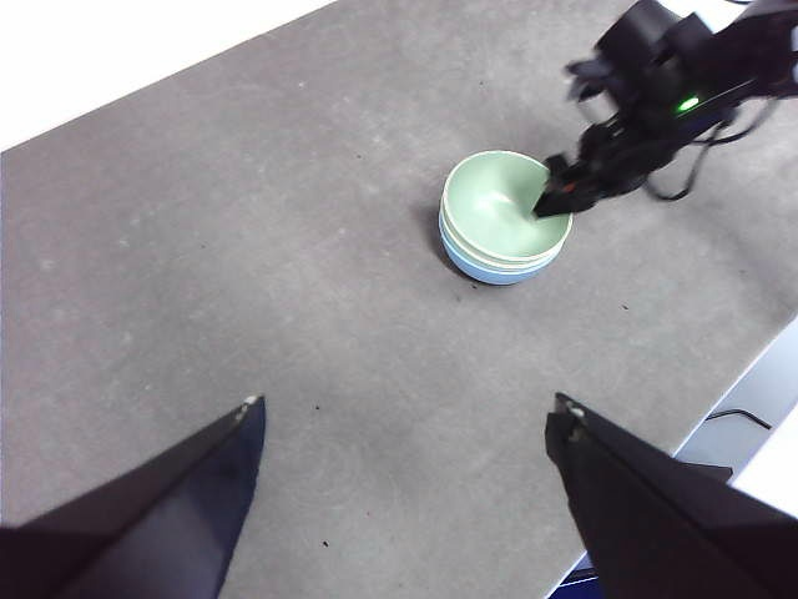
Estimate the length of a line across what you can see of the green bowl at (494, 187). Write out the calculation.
Real span ≈ 14.2 cm
Edge pixels: (474, 155), (531, 260)
Span in the image = √((531 − 474)² + (260 − 155)²) = 119 px
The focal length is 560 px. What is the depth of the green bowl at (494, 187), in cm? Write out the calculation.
Depth = focal length × real span / span in the image = 560 × 14.2 / 119 = 66.8 cm
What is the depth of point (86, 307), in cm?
60.7
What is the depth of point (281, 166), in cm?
72.9
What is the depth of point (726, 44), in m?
0.421
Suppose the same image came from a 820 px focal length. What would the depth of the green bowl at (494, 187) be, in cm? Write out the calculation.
Depth = focal length × real span / span in the image = 820 × 14.2 / 119 = 97.8 cm
